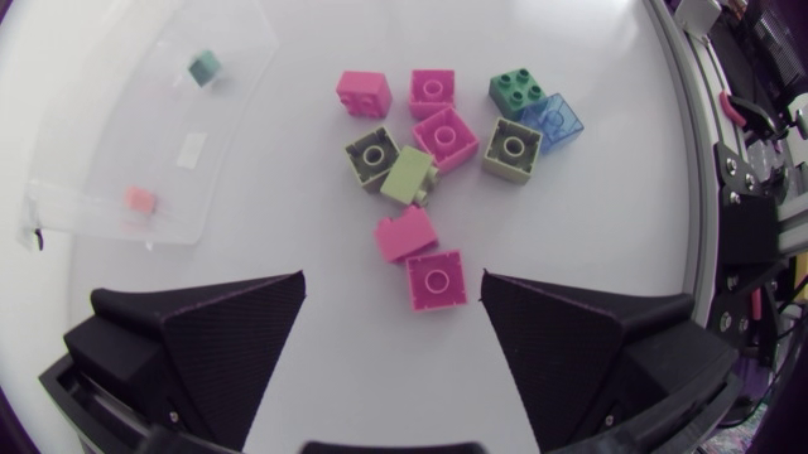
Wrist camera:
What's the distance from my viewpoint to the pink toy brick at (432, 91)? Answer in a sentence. The camera is 18.9 cm from the pink toy brick at (432, 91).
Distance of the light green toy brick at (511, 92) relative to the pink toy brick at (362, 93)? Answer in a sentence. My estimate is 10.1 cm.
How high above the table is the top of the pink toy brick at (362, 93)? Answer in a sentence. Its top is 3.0 cm up.
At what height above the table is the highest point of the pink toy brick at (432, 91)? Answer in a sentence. It reaches 2.2 cm.
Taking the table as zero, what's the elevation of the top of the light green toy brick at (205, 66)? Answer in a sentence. It reaches 3.1 cm.
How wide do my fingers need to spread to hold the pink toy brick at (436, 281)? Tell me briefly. Around 3.1 cm, I'd say.
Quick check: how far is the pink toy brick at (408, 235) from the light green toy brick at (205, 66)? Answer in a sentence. That's roughly 29.0 cm.
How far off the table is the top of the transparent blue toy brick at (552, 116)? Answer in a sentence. It reaches 2.2 cm.
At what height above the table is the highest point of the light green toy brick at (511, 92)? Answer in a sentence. It reaches 2.3 cm.
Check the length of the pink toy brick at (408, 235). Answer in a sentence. It's about 3.0 cm long.
